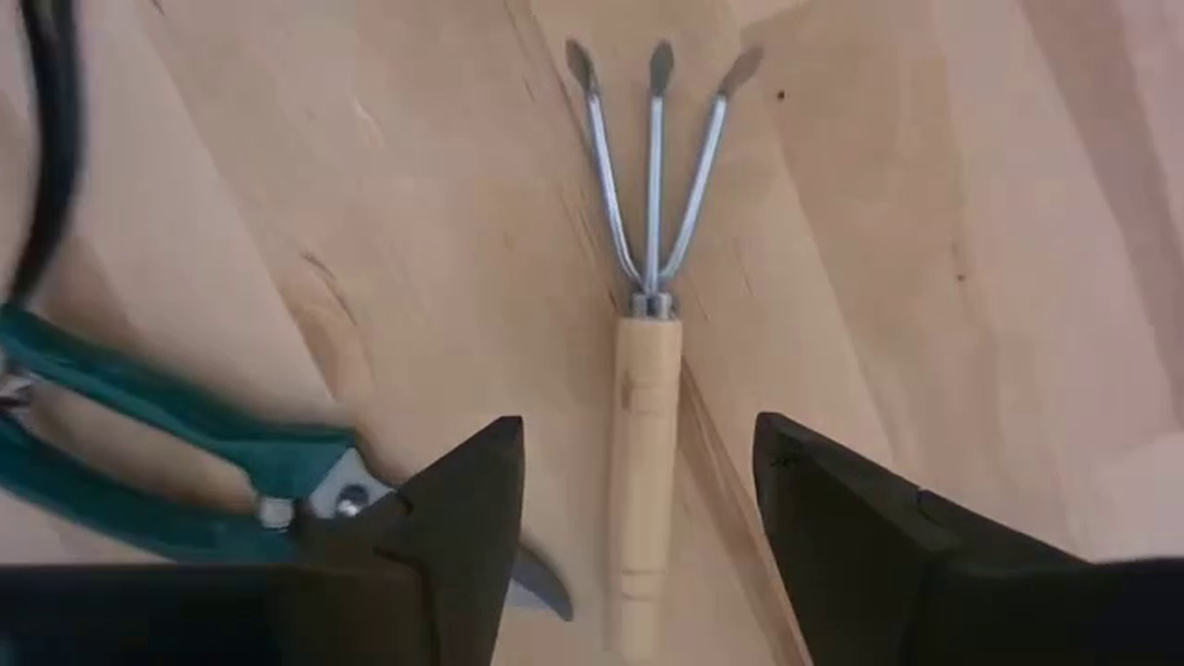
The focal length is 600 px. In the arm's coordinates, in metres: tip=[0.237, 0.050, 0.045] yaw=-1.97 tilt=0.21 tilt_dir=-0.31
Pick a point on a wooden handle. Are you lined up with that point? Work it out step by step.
Wooden handle: pixel (648, 339)
Going straight down, the gripper lands at: (631, 377)
Error right in the image: about 0.005 m
Error up in the image: about 0.010 m
Image right, in the arm's axes = (cos(yaw), sin(yaw)) = (cos(-1.97), sin(-1.97)) = (-0.389, -0.921)
Image up, in the arm's axes = (-sin(yaw), cos(yaw)) = (0.921, -0.389)
Move = error right * image right + error up * image up = 0.005 * (-0.389, -0.921) + 0.010 * (0.921, -0.389) = (0.007, -0.008) m
Goal = tip + move = (0.237, 0.050) + (0.007, -0.008) = (0.244, 0.042) m
Distance to move = sqrt(0.007^2 + (-0.008)^2) = 0.011 m
Lined up (within 0.02 m)? 0.011 < 0.02, so yes
